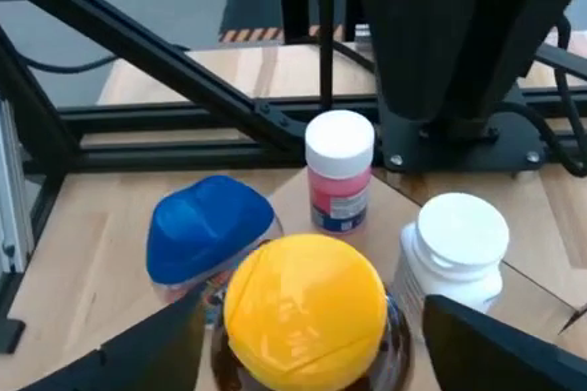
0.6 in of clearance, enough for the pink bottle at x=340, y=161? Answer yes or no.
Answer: no
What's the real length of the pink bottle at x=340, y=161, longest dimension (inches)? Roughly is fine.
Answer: 3
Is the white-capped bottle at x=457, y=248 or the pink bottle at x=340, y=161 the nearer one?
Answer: white-capped bottle
